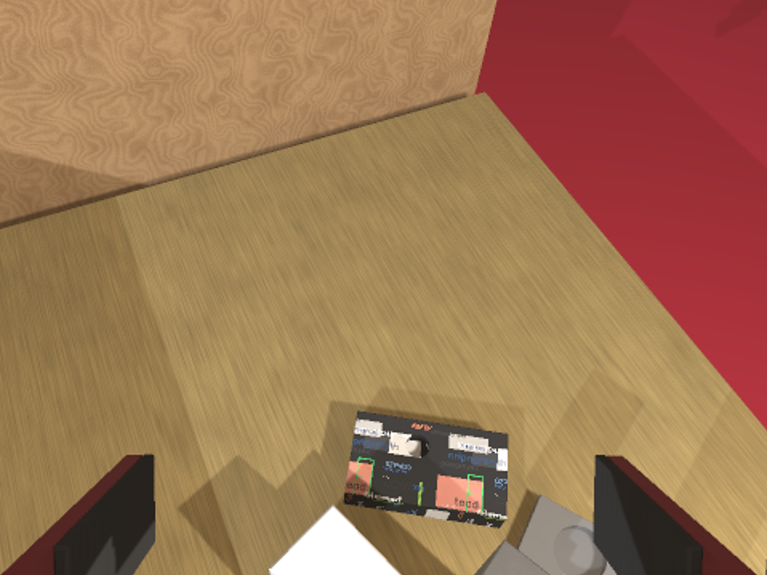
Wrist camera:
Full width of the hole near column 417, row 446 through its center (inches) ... 0.7
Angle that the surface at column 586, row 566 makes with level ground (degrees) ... 0
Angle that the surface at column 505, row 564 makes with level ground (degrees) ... 0
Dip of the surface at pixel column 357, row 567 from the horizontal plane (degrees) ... 0
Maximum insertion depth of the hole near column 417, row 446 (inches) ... 0.4
